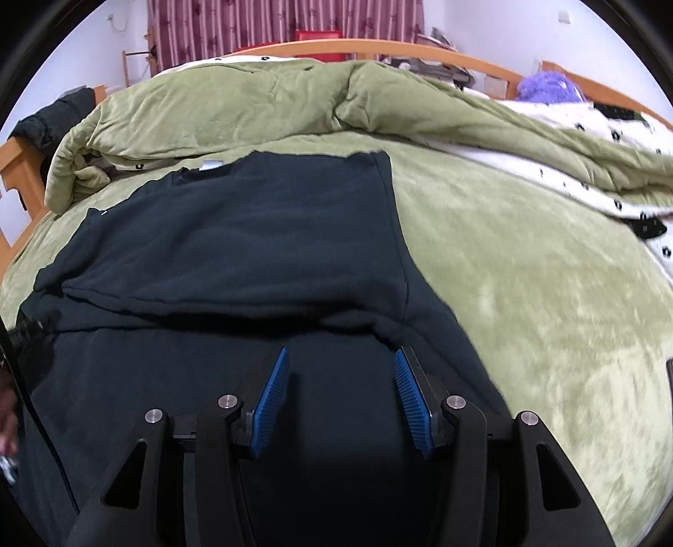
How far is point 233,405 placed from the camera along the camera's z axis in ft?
0.24

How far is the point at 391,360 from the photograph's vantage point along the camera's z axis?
142 mm

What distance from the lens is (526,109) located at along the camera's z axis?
409 millimetres

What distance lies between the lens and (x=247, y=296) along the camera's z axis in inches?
5.83

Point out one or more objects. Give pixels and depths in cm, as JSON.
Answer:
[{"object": "bunched green quilt", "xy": [274, 105], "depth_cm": 44.8}, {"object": "white neck label", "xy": [211, 164], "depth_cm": 34.4}]

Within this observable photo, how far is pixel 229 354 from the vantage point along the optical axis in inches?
5.84

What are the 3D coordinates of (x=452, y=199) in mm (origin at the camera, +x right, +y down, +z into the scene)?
(133, -105, 279)

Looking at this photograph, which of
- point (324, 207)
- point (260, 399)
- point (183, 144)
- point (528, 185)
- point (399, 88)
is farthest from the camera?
point (183, 144)

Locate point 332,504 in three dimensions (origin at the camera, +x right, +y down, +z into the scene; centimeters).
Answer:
(-0.5, 10.4, 9.2)

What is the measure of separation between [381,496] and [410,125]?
505 mm

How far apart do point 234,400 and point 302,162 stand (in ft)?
1.09

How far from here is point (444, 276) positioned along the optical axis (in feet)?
0.64

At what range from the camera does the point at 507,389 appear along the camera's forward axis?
0.13 m

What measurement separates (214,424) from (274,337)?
0.09m

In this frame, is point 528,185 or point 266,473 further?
point 528,185

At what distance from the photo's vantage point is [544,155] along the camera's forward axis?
1.067 ft

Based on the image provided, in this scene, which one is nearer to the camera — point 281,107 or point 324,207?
point 324,207

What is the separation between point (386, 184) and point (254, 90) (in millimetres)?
472
